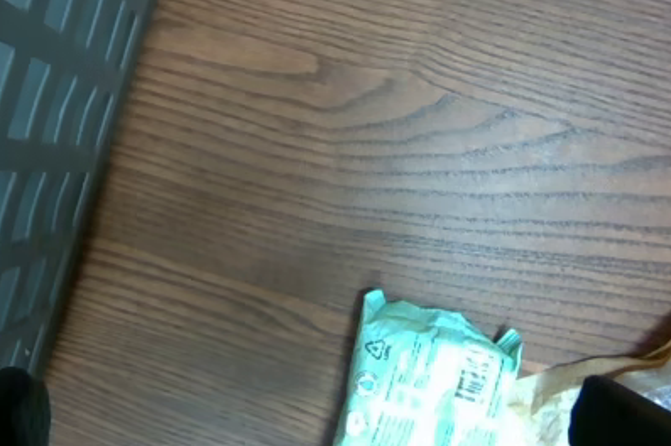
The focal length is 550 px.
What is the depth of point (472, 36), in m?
0.276
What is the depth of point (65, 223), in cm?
26.1
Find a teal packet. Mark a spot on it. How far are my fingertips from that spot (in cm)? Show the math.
Where the fingertips would meet: pixel (295, 401), depth ~ 9.5 cm
Teal packet: pixel (431, 375), depth ~ 25.7 cm
Forward = object depth - fingertip depth = 25.7 - 9.5 = 16.2 cm
Right of the fingertips ~ 6.2 cm
Down from the fingertips ~ 4.5 cm
Total distance = sqrt(forward**2 + right**2 + down**2) = sqrt(16.2**2 + 6.2**2 + 4.5**2) = 17.9 cm
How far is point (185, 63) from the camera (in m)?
0.286
